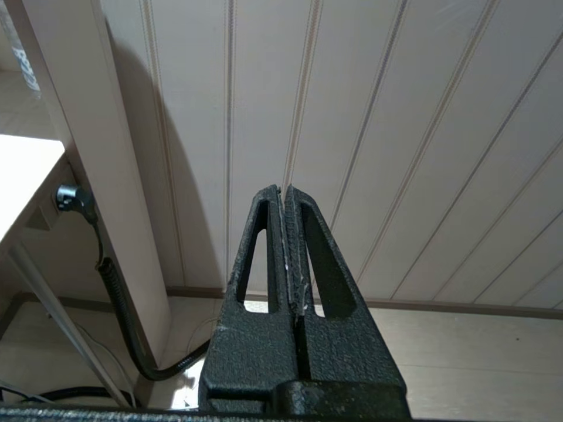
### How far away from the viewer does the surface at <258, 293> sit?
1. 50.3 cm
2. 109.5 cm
2

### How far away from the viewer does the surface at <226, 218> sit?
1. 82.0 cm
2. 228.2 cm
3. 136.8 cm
1

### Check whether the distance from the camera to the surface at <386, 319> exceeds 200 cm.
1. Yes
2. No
2

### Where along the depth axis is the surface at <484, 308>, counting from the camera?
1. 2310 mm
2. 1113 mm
2

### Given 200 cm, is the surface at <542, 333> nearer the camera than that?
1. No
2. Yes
2

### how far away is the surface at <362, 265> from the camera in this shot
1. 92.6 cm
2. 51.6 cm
1

